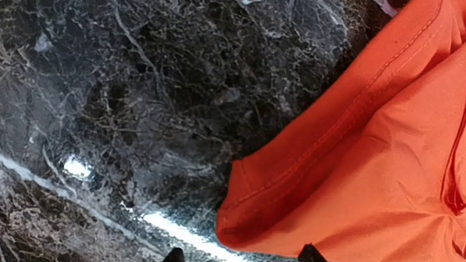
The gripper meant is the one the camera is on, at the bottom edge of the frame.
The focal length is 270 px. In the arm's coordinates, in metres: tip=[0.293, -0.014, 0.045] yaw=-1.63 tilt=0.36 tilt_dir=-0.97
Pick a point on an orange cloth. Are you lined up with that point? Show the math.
Orange cloth: pixel (378, 178)
Going straight down, the gripper lands at: (226, 223)
Error right in the image ≈ 0.072 m
Error up in the image ≈ 0.018 m
Image right, in the arm's axes = (cos(yaw), sin(yaw)) = (cos(-1.63), sin(-1.63)) = (-0.059, -0.998)
Image up, in the arm's axes = (-sin(yaw), cos(yaw)) = (0.998, -0.059)
Move = error right × image right + error up × image up = 0.072 × (-0.059, -0.998) + 0.018 × (0.998, -0.059) = (0.014, -0.073) m
New position = tip + move = (0.293, -0.014) + (0.014, -0.073) = (0.307, -0.087) m
Distance to move = √(0.014² + (-0.073)²) = 0.074 m
Lined up (within 0.02 m)? 0.074 ≥ 0.02, so no
